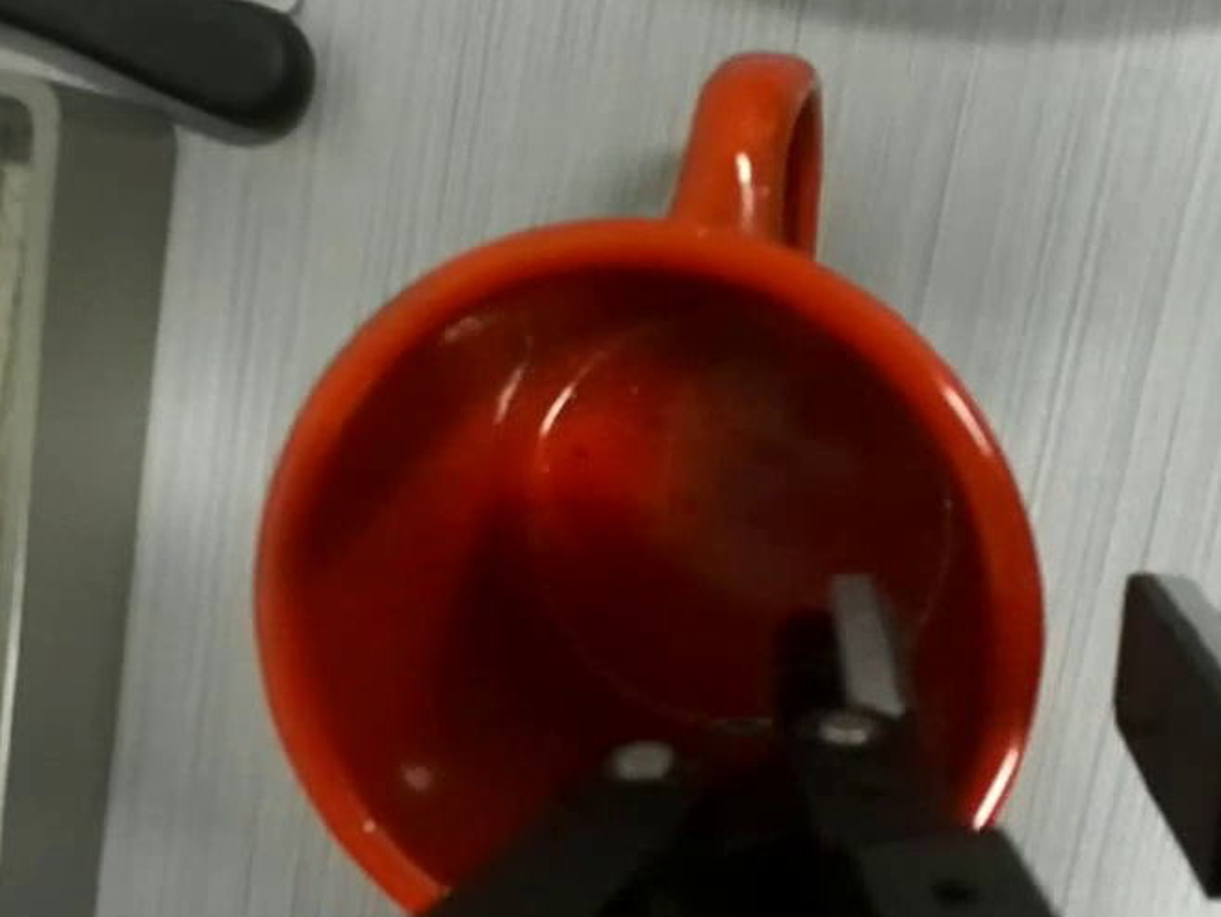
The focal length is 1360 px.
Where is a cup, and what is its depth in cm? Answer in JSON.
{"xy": [637, 433], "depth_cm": 21.0}
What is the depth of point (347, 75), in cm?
23.7
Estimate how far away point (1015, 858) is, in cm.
10.2
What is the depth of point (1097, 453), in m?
0.220
